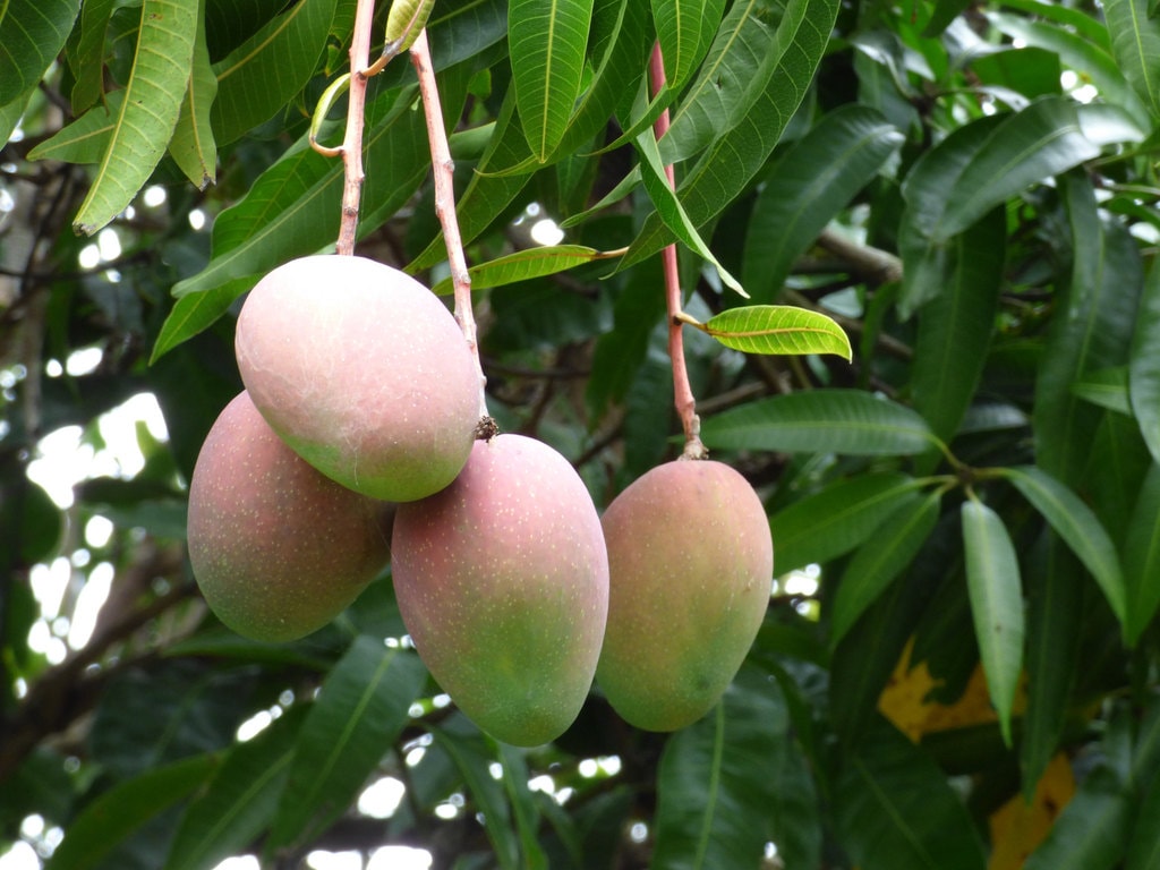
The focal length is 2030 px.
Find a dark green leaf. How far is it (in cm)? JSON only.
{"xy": [996, 603], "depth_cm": 102.4}
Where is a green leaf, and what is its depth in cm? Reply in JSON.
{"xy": [1084, 331], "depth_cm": 108.0}
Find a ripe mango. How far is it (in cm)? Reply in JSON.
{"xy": [508, 588], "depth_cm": 64.0}
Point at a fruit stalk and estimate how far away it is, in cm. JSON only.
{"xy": [673, 296], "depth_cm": 74.3}
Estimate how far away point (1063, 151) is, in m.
1.081
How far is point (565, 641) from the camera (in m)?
0.655
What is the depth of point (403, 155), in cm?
81.8
